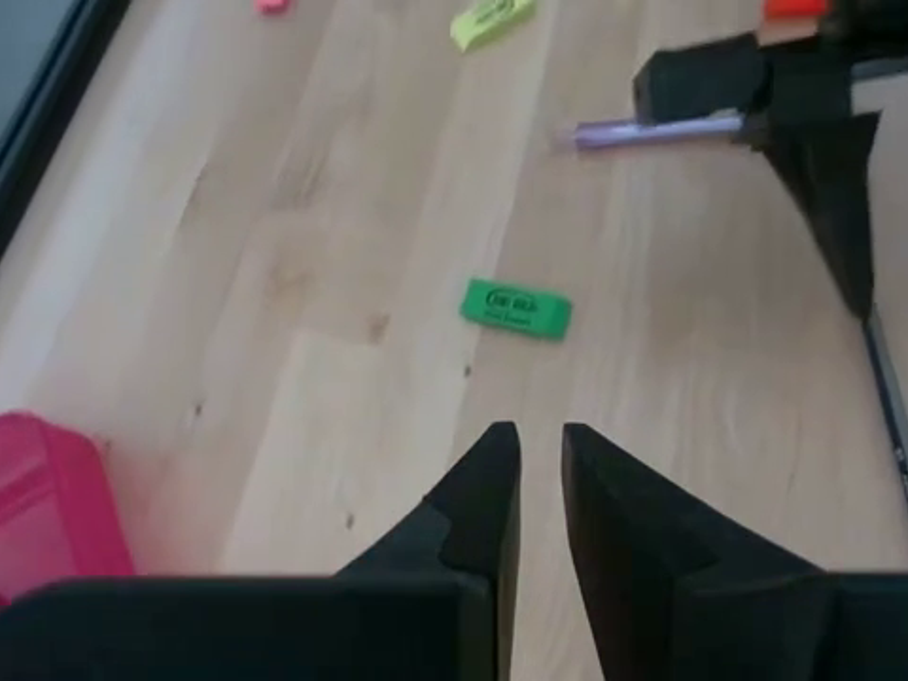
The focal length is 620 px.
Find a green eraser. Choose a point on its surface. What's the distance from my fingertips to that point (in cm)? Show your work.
Where the fingertips would meet: at (541, 453), depth ≈ 11.0 cm
Green eraser: at (519, 309), depth ≈ 28.0 cm
Ahead = object depth − fingertip depth = 28.0 − 11.0 = 17.0 cm
Right of the fingertips ≈ 0.6 cm
Down from the fingertips ≈ -3.6 cm
Total distance = √(ahead² + right² + down²) = √(17.0² + 0.6² + (-3.6)²) = 17.4 cm
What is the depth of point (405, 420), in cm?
28.0
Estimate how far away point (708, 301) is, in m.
0.271
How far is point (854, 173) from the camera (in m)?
0.194
